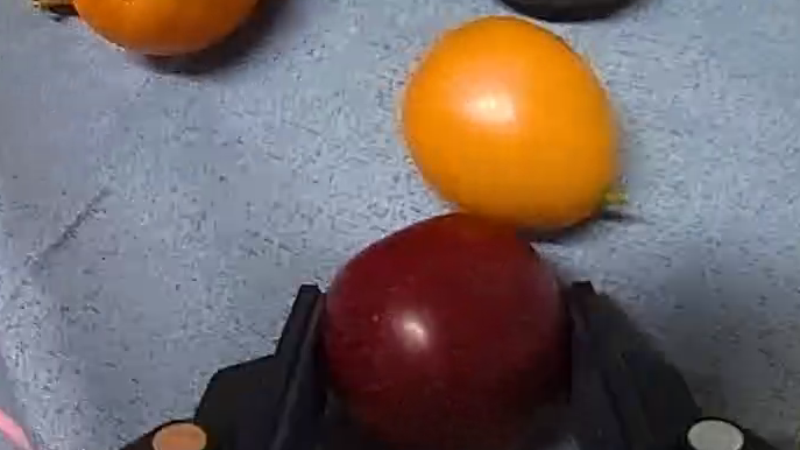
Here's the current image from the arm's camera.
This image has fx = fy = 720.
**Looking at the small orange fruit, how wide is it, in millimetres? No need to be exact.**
Around 40 millimetres.

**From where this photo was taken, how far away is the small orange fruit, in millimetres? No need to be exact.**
Around 112 millimetres.

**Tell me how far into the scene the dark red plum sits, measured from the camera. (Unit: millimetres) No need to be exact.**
Around 98 millimetres.

